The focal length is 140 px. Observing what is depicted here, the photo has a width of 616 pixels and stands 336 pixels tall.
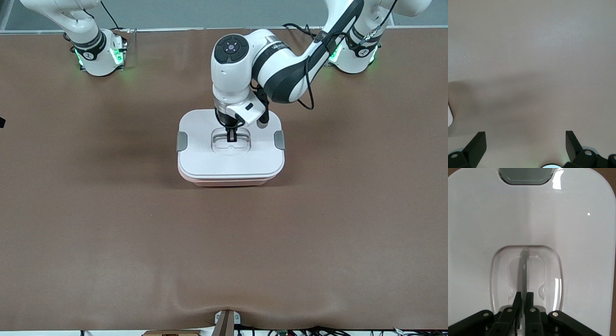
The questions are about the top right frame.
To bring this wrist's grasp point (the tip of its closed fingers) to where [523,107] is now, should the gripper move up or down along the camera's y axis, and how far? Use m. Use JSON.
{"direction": "down", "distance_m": 0.043}

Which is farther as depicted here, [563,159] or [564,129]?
[563,159]

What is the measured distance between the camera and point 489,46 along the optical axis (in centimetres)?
55.7

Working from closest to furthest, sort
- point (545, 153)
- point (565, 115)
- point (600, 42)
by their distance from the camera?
point (600, 42) < point (565, 115) < point (545, 153)

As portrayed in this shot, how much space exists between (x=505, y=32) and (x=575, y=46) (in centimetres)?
28.2

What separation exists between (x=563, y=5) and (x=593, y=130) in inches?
21.54

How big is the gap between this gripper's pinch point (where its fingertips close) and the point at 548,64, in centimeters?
42.8

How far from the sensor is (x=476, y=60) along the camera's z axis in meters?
0.575

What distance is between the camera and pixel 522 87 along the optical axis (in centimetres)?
58.9

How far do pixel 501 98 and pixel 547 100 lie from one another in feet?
0.674

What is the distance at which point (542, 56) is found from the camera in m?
0.553

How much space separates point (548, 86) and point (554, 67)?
0.275 ft

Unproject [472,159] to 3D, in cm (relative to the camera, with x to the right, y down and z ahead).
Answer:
(-5.3, 6.8, 12.1)

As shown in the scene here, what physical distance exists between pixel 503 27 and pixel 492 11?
0.228ft

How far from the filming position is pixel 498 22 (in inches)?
20.99

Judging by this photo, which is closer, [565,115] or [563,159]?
[565,115]

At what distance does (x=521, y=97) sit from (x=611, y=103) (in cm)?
39.9

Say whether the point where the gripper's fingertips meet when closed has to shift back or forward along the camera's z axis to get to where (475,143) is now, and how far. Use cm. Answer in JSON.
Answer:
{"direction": "back", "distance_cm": 3.6}

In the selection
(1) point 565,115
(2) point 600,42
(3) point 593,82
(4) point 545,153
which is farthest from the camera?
(4) point 545,153

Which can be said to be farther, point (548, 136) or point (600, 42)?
point (548, 136)

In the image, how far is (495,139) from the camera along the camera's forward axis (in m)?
0.658

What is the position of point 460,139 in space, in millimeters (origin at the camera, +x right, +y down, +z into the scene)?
(-351, 272, 669)

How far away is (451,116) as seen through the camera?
2.029 feet

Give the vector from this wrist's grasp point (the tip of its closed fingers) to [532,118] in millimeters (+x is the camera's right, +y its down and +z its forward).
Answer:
(8, 100, 458)

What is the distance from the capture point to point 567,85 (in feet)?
1.889

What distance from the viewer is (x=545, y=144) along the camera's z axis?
2.132 feet

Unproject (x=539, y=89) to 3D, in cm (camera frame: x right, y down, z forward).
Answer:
(3.5, 2.2, 58.7)
